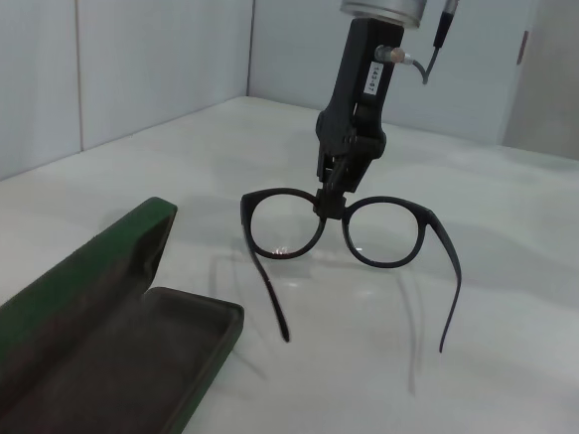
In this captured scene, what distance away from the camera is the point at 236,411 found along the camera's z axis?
314 millimetres

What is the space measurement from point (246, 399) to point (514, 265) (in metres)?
0.284

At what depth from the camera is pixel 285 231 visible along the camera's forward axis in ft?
1.709

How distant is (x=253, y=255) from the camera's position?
0.464 m

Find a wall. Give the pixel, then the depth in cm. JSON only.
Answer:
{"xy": [119, 56], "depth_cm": 65.5}

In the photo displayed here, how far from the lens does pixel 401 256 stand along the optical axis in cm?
50.0

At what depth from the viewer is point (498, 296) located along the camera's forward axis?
1.498 ft

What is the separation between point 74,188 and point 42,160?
58 millimetres

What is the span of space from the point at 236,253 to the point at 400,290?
0.421ft

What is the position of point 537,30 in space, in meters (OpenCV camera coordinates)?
(0.329, -0.248, 0.815)

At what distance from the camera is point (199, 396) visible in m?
0.308

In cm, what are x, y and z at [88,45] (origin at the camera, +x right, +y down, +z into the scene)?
(-20.0, -17.2, 60.6)

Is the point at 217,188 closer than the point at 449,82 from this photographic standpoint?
Yes

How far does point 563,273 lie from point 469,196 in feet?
0.548

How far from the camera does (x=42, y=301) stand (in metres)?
0.245

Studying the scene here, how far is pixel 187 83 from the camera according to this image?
0.801 meters

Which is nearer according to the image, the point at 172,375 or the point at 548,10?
the point at 172,375

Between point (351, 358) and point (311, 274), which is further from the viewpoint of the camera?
point (311, 274)
